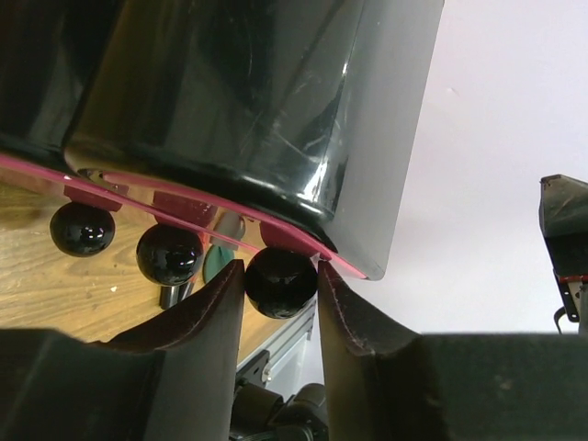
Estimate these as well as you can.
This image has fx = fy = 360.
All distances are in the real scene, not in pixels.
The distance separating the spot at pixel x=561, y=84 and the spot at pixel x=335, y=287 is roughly 25.0 inches.
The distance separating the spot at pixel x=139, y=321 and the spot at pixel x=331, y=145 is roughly 10.8 inches.
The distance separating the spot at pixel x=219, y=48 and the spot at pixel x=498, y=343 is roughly 2.5 inches.
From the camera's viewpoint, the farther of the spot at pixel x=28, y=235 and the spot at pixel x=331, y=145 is the spot at pixel x=28, y=235.
